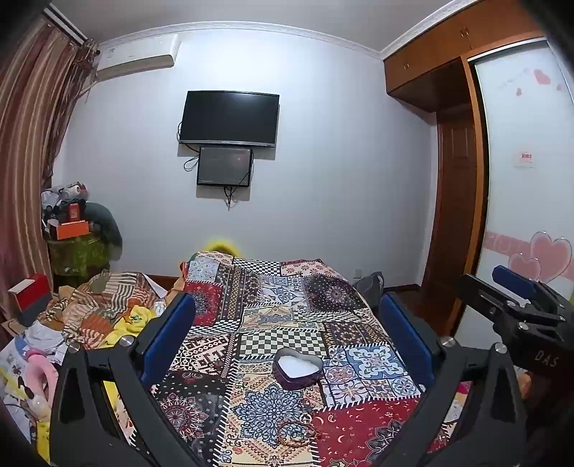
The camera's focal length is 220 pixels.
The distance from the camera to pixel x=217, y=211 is 1.61 meters.
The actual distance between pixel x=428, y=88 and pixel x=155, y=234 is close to 2.63 meters.
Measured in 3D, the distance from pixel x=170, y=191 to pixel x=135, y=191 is 0.32 meters.
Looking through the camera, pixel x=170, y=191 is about 1.50 meters away.
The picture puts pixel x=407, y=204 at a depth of 1.94 meters.
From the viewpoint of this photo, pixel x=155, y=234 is 1.52 meters away.
